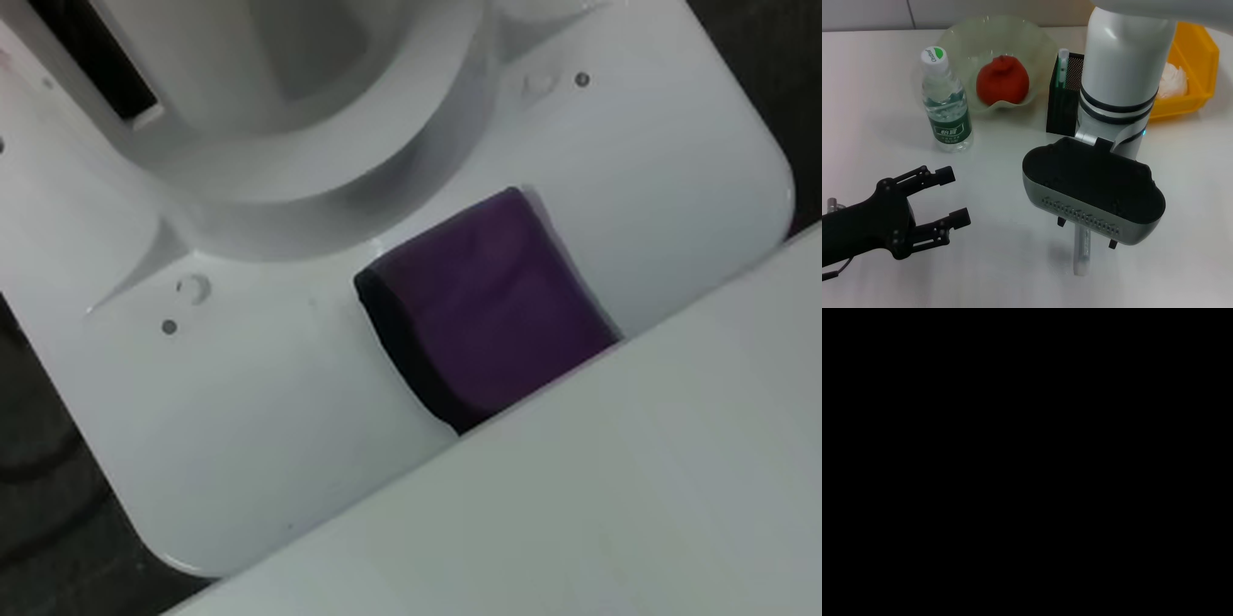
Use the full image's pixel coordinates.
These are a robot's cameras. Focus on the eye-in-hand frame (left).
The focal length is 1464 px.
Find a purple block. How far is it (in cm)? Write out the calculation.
Location: (486, 301)
Opposite edges: (396, 361), (566, 259)
Apparent size = sqrt((566 - 396)**2 + (361 - 259)**2) = 198 px
Real size ~ 10.4 cm
Depth = focal length * real size / apparent size = 1464 * 10.4 / 198 = 76.9 cm
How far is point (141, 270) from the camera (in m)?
0.80
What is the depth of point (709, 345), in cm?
25.7
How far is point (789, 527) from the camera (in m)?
0.25
